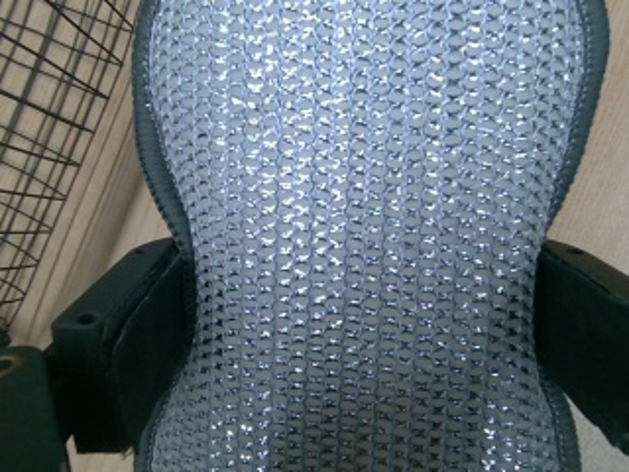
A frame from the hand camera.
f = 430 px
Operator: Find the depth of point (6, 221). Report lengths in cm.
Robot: Point (6, 221) sits about 16.3 cm away.
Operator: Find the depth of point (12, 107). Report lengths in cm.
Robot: Point (12, 107) sits about 16.3 cm away.
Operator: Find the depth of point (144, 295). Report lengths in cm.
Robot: Point (144, 295) sits about 7.0 cm away.
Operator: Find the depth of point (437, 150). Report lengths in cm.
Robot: Point (437, 150) sits about 7.4 cm away.
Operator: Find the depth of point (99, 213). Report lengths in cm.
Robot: Point (99, 213) sits about 16.0 cm away.
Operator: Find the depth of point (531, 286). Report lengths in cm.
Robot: Point (531, 286) sits about 8.0 cm away.
